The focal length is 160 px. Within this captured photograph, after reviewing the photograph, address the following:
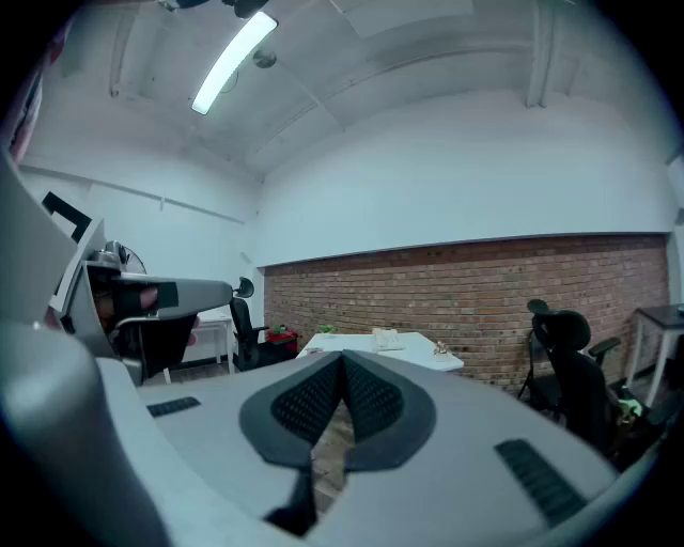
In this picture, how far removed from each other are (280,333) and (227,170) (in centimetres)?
261.2

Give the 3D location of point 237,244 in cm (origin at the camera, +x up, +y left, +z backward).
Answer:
(42.9, 157.0, -220.8)

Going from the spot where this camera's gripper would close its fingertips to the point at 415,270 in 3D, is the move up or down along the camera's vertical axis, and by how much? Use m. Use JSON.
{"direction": "up", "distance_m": 0.064}

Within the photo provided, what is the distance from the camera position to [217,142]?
66.11 inches

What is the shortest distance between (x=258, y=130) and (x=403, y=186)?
2.088m

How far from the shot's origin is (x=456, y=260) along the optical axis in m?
1.091

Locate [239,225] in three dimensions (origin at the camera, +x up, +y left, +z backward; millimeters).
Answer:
(722, 1571, -2235)

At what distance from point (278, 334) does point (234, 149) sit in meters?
2.823

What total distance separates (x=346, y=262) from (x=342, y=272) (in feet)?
0.387

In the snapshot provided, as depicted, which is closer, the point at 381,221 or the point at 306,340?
the point at 381,221

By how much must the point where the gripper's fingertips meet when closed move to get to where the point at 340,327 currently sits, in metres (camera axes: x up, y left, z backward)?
(-0.509, -0.004, -1.485)

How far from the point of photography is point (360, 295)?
59.38 inches

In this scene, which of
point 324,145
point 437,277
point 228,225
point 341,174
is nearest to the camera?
point 437,277

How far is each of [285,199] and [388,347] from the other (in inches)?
85.59

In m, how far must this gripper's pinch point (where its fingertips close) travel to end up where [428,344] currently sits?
0.996

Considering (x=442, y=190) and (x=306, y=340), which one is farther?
(x=306, y=340)

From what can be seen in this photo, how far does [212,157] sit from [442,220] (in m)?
3.143

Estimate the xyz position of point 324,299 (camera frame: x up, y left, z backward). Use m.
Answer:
(-0.300, 0.178, -1.740)

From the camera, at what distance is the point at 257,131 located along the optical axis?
1651mm

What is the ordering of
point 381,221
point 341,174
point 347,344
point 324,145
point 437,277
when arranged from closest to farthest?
point 347,344
point 437,277
point 381,221
point 341,174
point 324,145

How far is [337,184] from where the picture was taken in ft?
5.300

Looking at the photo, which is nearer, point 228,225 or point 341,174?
point 341,174

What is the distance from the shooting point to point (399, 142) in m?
1.267

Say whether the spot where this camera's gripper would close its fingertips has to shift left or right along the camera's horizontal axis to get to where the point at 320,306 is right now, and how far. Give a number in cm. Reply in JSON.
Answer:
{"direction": "left", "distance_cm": 22.2}

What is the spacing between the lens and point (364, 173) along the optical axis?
1.440m

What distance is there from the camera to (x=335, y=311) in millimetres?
1647

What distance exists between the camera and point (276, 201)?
221.6 cm
